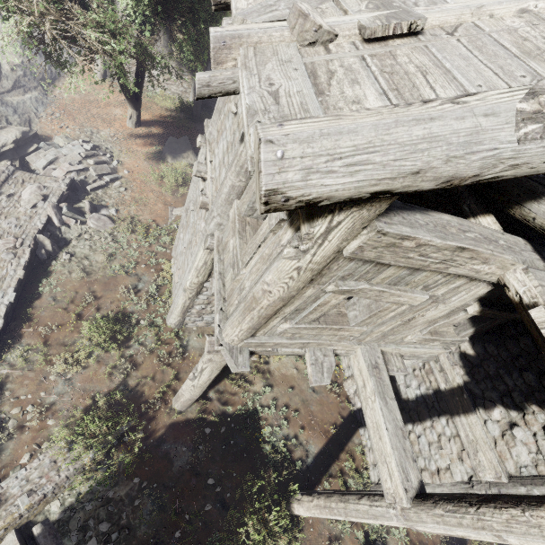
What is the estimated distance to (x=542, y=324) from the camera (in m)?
2.53

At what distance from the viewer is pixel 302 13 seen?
284cm

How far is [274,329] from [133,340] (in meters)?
5.69

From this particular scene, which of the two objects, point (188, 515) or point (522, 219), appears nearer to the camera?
point (522, 219)

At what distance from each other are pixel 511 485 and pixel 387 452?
236 centimetres

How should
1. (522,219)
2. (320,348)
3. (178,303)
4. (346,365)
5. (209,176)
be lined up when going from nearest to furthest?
(522,219) < (320,348) < (209,176) < (178,303) < (346,365)

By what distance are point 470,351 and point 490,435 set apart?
146 cm

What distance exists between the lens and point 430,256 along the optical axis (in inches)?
105

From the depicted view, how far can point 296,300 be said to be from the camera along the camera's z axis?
3358 mm

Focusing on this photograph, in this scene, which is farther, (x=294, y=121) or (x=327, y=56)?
(x=327, y=56)

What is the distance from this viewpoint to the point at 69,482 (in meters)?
6.05

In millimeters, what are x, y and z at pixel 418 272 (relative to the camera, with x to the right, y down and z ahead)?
(1596, 1, 3106)

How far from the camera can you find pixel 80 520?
18.9 feet

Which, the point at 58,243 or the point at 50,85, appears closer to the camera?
the point at 58,243

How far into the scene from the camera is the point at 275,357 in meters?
8.53

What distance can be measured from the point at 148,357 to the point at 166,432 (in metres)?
2.00

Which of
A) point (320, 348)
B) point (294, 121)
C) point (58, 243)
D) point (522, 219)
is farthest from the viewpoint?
point (58, 243)

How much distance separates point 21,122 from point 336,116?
16.3m

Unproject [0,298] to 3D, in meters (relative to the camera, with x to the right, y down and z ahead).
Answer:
(-7.15, 0.69, 7.65)

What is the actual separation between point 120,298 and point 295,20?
8.34 meters

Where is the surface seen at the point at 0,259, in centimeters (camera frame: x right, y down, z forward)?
(-768, -35, 822)

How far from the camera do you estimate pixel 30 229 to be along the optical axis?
892cm

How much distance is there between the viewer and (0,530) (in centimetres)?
520
